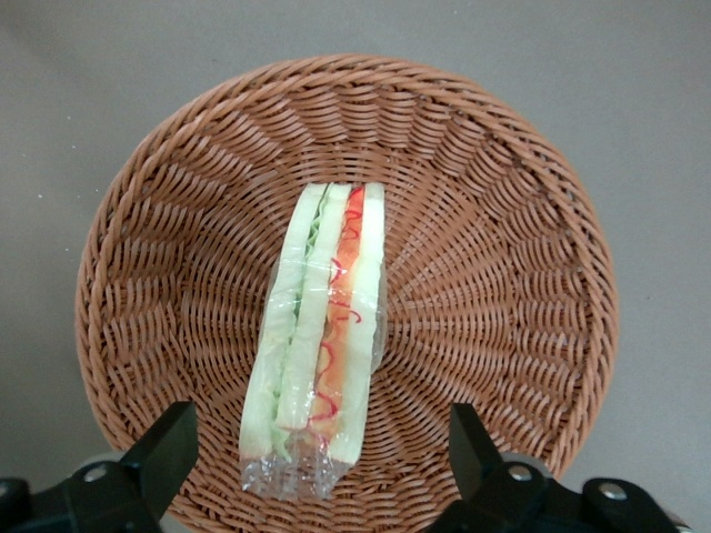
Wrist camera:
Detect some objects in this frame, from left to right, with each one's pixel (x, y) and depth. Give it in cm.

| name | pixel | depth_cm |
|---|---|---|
| wrapped sandwich | [304, 412] | 16.7 |
| brown wicker basket | [502, 302] | 27.5 |

